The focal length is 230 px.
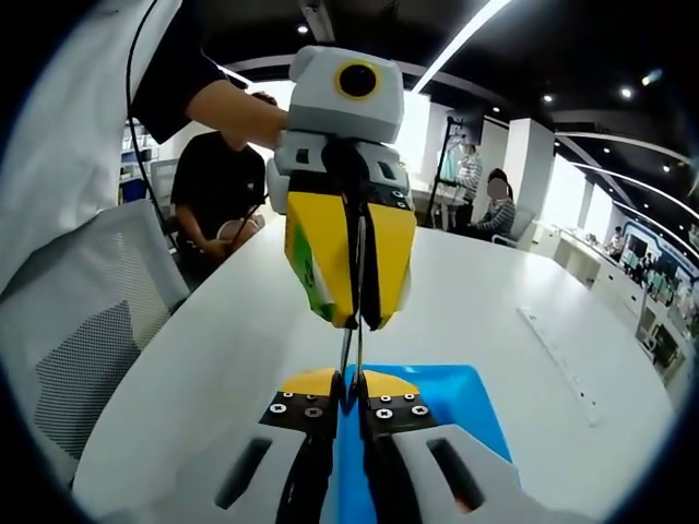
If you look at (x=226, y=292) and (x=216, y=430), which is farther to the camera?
(x=226, y=292)

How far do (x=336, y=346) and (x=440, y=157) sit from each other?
190.4cm

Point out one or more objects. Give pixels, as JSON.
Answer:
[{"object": "mesh chair", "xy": [99, 317]}]

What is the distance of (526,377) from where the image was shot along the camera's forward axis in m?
0.21

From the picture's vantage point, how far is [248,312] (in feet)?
0.90

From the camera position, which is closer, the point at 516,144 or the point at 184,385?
the point at 184,385

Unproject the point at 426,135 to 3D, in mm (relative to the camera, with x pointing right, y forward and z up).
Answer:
(1378, 3595, 2404)

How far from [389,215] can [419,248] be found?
20.38 inches

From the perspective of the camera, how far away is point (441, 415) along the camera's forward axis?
0.17 m

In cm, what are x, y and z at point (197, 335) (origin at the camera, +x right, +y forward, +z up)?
(-18.2, 21.9, -8.1)

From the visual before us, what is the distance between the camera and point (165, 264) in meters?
0.25

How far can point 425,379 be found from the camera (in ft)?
0.57

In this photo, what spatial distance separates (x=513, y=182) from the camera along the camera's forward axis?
312.1 centimetres

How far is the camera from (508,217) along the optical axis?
1.72 m

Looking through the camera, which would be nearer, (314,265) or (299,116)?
(314,265)

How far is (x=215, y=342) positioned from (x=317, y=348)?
0.12 meters

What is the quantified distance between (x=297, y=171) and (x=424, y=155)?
4.36m

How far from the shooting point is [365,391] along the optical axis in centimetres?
9.0
